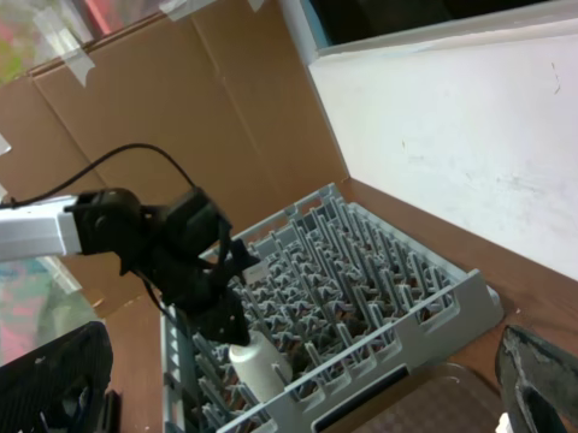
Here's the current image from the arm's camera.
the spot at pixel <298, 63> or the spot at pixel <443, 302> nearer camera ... the spot at pixel <443, 302>
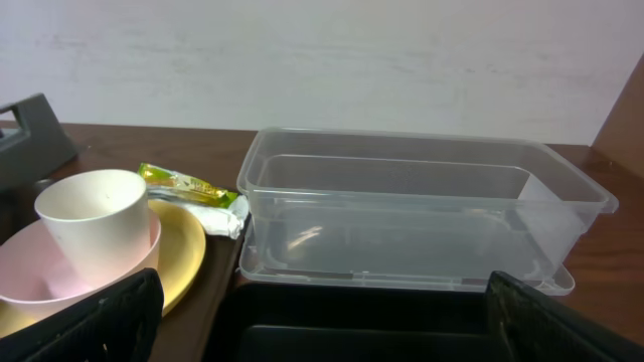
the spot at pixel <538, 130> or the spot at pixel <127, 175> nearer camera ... the spot at pixel <127, 175>
